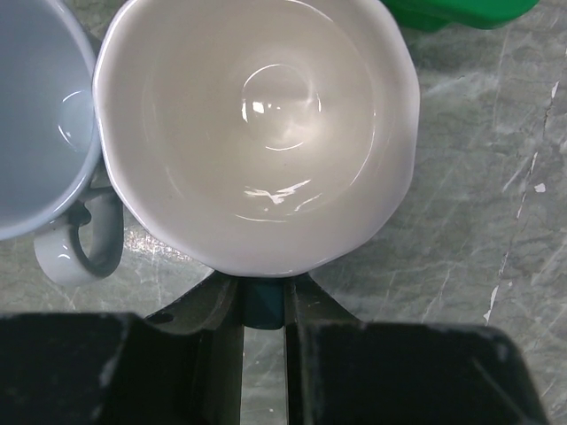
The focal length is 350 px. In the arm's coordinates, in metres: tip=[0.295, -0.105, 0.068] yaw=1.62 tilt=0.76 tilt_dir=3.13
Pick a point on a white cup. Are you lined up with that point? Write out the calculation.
White cup: pixel (259, 119)
Where the gripper would land, going straight down: (268, 255)
Gap right in the image: about -0.003 m
Gap up in the image: about 0.052 m
Image right, in the arm's axes = (cos(yaw), sin(yaw)) = (cos(1.62), sin(1.62)) = (-0.049, 0.999)
Image up, in the arm's axes = (-sin(yaw), cos(yaw)) = (-0.999, -0.049)
Move = gap right * image right + gap up * image up = -0.003 * (-0.049, 0.999) + 0.052 * (-0.999, -0.049) = (-0.052, -0.006) m
Goal = tip + move = (0.295, -0.105) + (-0.052, -0.006) = (0.243, -0.111) m
Length of the move = sqrt((-0.052)^2 + (-0.006)^2) = 0.052 m
Lined up (within 0.02 m)? 0.052 >= 0.02, so no
